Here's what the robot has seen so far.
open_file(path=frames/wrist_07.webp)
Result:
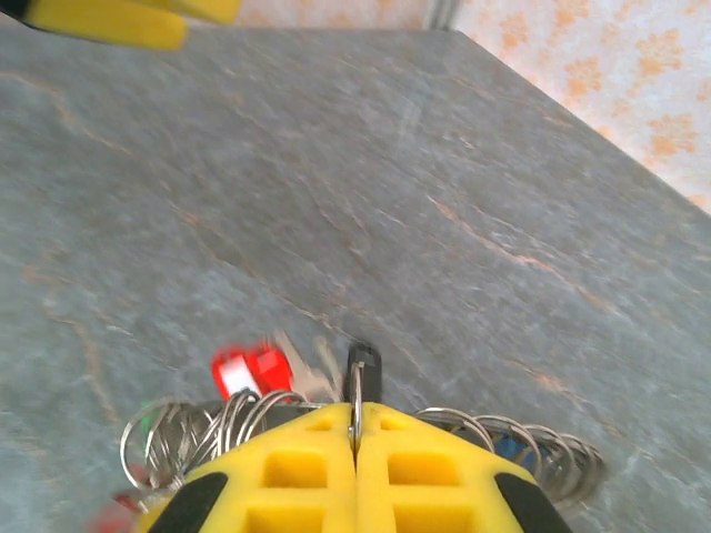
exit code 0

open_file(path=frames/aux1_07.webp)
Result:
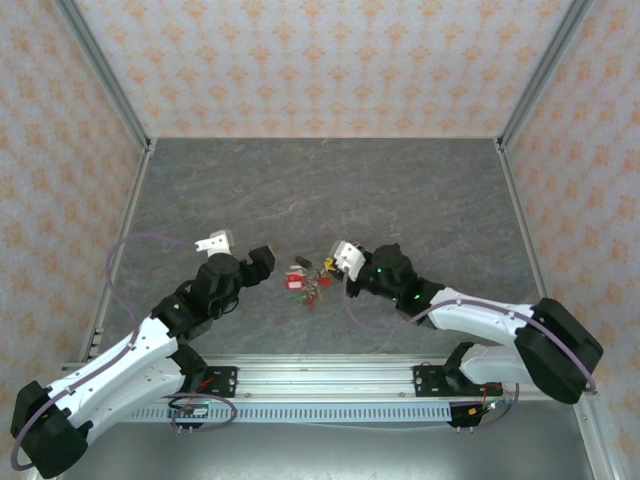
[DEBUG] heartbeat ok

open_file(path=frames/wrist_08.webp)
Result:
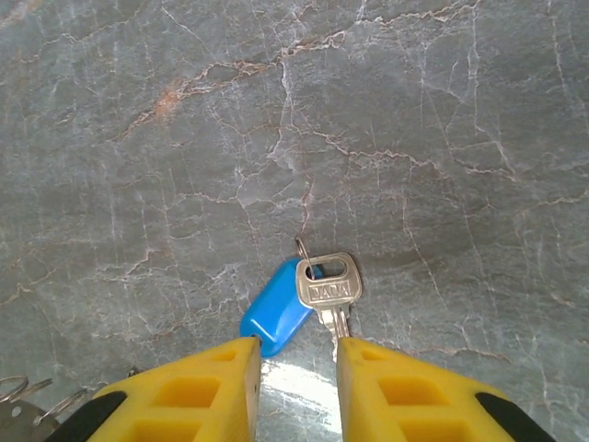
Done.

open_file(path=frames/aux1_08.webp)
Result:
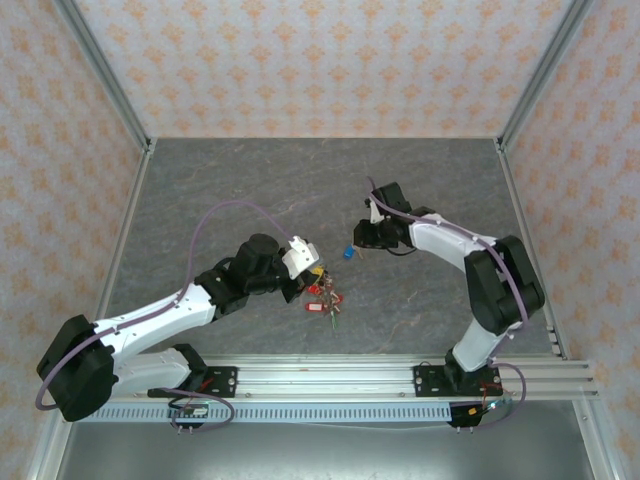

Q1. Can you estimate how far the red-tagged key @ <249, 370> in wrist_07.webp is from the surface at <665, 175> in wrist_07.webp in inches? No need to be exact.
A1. 21 in or so.

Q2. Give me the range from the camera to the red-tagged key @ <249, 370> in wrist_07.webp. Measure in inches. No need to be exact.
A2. Looks like 9 in.

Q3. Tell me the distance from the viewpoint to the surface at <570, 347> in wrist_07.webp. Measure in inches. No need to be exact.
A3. That's 12 in.

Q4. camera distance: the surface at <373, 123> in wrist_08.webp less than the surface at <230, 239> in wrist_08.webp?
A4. yes

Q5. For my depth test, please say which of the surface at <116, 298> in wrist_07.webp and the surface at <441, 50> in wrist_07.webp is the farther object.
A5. The surface at <441, 50> in wrist_07.webp is farther.

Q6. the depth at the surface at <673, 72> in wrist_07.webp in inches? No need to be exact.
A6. The camera is 19 in from the surface at <673, 72> in wrist_07.webp.

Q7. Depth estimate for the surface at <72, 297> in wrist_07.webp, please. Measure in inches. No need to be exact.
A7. About 10 in from the camera.

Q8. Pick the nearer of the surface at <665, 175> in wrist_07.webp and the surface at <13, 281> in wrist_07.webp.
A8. Pretty sure it's the surface at <13, 281> in wrist_07.webp.

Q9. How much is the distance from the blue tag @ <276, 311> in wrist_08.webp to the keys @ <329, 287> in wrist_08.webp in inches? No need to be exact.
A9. Close to 1 in.

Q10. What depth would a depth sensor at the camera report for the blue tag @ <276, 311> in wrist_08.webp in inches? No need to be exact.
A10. About 6 in from the camera.

